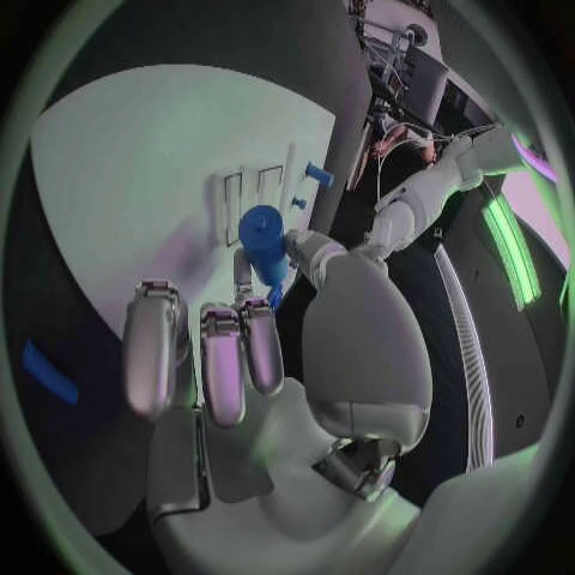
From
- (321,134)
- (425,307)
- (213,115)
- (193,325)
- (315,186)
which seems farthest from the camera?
(425,307)

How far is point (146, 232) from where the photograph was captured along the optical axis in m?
0.082

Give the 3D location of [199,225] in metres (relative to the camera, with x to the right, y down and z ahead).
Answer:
(-0.071, -0.040, 0.121)

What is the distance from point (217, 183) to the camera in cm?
11.7

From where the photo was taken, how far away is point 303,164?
0.720ft

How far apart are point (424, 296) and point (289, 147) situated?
2078 millimetres

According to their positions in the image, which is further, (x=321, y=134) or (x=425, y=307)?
(x=425, y=307)

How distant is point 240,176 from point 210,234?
1.95 inches

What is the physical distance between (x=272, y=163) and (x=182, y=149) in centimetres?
10.7

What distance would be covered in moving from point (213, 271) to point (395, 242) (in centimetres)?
34.9

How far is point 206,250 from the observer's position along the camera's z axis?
0.458ft

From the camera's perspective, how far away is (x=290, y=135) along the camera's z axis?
0.539 feet

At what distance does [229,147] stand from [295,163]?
11.9 cm

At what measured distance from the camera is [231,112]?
9.3 centimetres

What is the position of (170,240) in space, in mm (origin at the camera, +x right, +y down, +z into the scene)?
(-85, -28, 101)

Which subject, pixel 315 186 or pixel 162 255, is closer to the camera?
pixel 162 255

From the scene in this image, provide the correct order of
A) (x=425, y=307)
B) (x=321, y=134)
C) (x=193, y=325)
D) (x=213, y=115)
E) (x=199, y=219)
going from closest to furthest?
(x=213, y=115)
(x=199, y=219)
(x=193, y=325)
(x=321, y=134)
(x=425, y=307)

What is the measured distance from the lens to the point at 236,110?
0.313ft

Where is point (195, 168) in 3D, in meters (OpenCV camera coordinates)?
(-0.063, -0.068, 0.094)

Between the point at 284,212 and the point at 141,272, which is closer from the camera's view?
the point at 141,272

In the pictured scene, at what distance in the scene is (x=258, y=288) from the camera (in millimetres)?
279

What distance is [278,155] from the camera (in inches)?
6.47

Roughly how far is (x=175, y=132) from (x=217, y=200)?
0.060 metres
